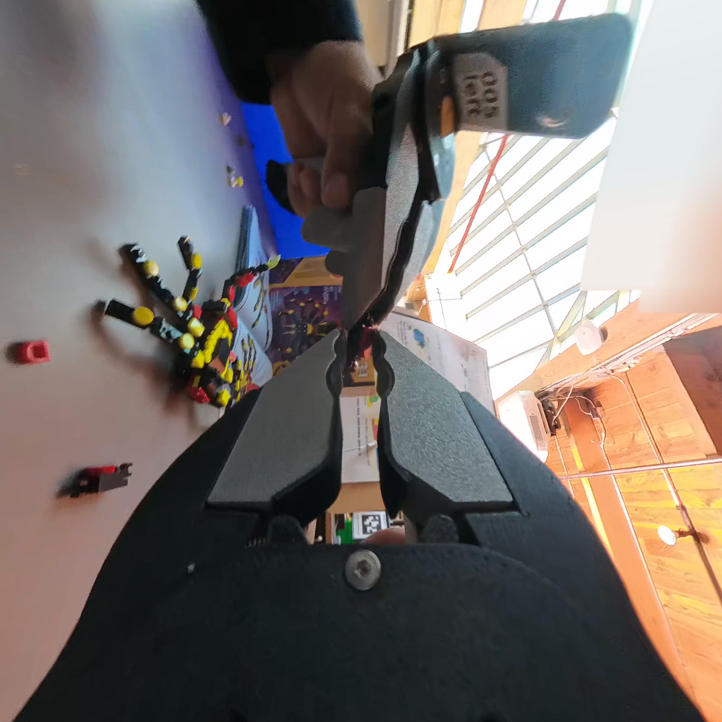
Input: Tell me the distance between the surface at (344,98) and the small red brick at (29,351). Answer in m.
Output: ~0.18 meters.
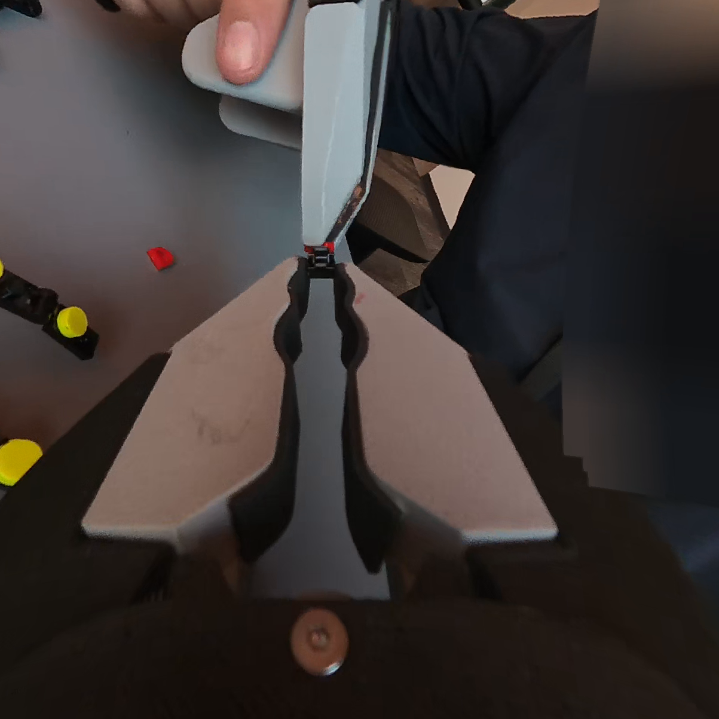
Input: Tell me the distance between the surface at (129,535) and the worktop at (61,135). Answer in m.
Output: ~0.16 meters.
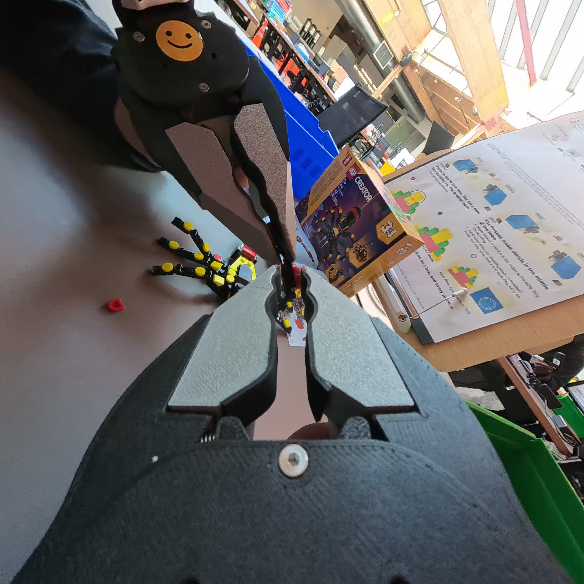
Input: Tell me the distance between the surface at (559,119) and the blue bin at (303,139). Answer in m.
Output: ~0.44 meters.
